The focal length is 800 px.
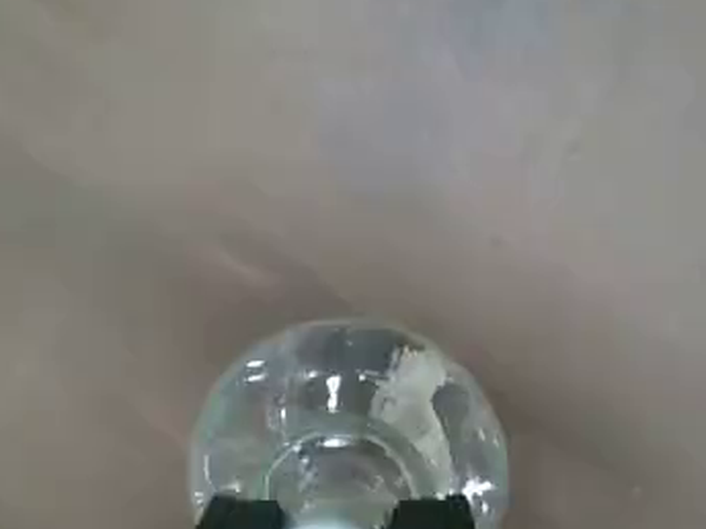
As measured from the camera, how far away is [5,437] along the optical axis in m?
0.263

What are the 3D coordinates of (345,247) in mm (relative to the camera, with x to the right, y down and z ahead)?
(-2, -5, 243)

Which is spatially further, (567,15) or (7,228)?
(7,228)

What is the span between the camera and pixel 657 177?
0.230 meters

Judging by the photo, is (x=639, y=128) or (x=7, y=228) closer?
(x=639, y=128)

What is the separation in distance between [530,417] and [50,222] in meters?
0.162

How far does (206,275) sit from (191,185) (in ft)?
0.093

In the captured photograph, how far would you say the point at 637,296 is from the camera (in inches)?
9.17

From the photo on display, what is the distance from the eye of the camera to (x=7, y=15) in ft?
0.827

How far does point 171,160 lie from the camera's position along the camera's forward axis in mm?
249

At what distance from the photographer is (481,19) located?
0.233 m

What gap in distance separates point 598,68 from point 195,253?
133 millimetres

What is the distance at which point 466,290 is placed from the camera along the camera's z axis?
0.239m

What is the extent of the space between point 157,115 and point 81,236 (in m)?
0.045

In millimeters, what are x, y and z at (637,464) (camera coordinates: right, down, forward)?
(87, 61, 236)

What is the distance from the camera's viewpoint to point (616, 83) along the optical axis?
22.9cm

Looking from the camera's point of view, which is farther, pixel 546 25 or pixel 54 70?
pixel 54 70

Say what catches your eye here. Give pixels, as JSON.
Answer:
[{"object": "small clear glass burner", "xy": [347, 425]}]
